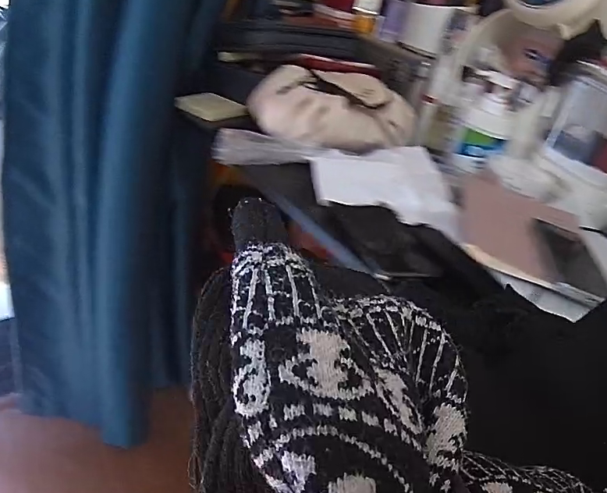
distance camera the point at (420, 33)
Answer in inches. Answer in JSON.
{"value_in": 41.0}
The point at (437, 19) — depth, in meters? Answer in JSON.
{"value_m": 1.012}
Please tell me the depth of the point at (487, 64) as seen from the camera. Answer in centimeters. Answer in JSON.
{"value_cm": 93.4}
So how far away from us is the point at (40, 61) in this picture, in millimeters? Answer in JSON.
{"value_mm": 876}
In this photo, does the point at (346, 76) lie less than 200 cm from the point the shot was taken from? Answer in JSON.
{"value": true}
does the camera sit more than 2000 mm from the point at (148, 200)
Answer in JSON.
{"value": false}
